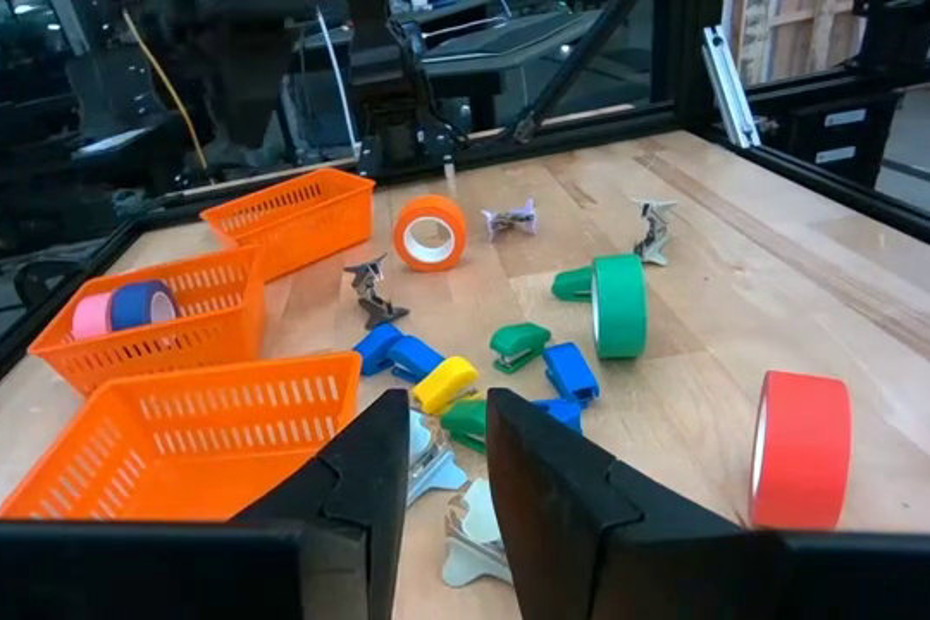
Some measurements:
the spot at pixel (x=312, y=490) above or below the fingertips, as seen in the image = below
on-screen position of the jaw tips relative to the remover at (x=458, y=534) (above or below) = above
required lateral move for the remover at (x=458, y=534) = right
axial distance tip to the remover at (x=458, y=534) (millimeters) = 92
